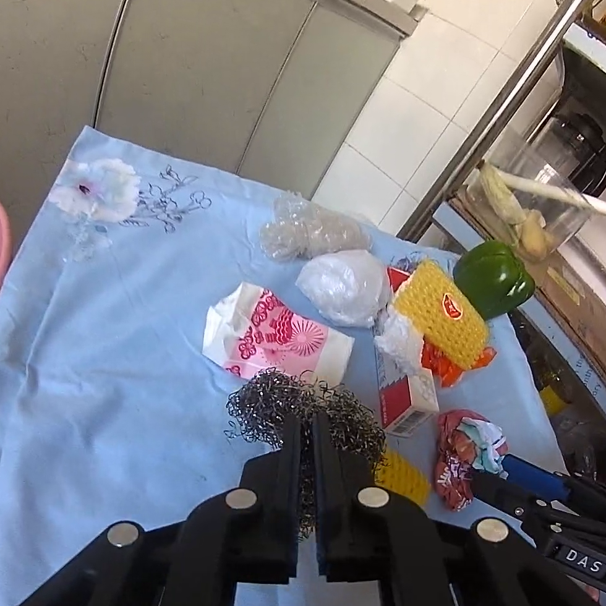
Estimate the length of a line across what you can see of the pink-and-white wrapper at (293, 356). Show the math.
Physical span ≈ 9.1 cm
Opposite edges: (210, 308), (339, 382)
Span in the image = √((339 - 210)² + (382 - 308)²) = 149 px
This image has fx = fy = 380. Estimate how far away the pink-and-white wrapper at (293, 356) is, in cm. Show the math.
Distance from the camera = focal length · physical span / span in the image = 380 · 9.1 / 149 = 23.2 cm
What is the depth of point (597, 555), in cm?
11.8
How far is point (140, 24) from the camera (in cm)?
41.9
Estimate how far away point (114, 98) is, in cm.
50.8
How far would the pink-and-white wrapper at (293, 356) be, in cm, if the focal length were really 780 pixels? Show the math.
Distance from the camera = focal length · physical span / span in the image = 780 · 9.1 / 149 = 47.6 cm
